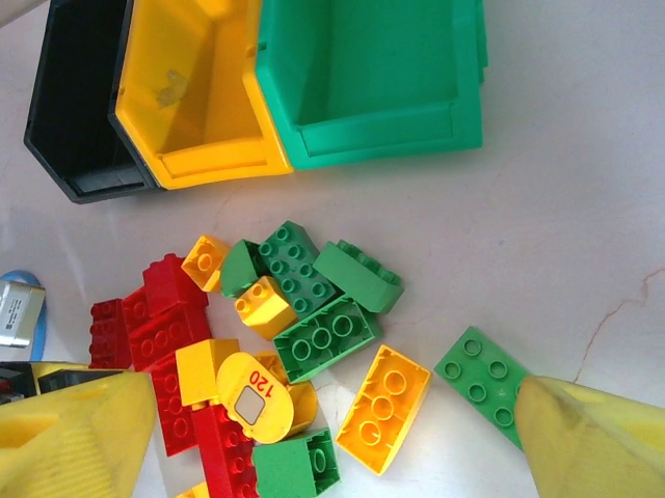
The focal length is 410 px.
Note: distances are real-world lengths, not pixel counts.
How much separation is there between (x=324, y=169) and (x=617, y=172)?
0.586 feet

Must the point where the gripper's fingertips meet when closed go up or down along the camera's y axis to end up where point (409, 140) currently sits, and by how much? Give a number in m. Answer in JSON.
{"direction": "up", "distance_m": 0.096}

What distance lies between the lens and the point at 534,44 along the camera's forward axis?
24.8 centimetres

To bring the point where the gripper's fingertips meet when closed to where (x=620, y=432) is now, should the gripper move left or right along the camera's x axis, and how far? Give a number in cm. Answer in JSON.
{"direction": "right", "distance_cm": 4.7}

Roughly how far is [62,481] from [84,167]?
0.385 metres

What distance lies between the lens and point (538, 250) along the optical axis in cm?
22.6

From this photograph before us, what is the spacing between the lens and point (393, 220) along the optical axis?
26.7 cm

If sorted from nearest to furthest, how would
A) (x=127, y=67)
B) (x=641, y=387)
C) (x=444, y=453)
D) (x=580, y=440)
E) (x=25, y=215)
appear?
(x=580, y=440)
(x=641, y=387)
(x=444, y=453)
(x=127, y=67)
(x=25, y=215)

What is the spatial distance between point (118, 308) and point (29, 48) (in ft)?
1.439

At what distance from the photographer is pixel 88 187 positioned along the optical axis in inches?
14.35

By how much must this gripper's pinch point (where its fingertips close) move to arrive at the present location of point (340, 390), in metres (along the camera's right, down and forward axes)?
(0.005, 0.057, 0.167)

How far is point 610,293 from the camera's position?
0.679 ft

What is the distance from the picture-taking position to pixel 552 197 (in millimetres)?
227

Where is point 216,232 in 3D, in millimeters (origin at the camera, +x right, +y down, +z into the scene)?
(-93, -13, 333)

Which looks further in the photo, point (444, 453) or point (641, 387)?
point (444, 453)

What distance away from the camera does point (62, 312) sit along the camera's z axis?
1.326 ft

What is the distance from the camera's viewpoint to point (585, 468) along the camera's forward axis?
2.78 inches

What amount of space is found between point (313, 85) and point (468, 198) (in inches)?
5.12

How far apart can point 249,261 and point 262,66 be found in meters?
0.121

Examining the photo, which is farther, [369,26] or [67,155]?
[67,155]

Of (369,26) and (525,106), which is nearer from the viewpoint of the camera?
(525,106)

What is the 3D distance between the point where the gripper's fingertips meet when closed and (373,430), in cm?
15.4

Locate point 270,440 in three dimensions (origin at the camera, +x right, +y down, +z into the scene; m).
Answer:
(-0.036, 0.114, 0.242)

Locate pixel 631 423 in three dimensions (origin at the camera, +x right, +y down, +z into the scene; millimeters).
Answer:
(53, 31, 71)

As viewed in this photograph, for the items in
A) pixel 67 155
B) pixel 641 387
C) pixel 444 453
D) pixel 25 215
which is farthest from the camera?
pixel 25 215

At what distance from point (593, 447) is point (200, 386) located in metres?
0.251

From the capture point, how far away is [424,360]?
242 millimetres
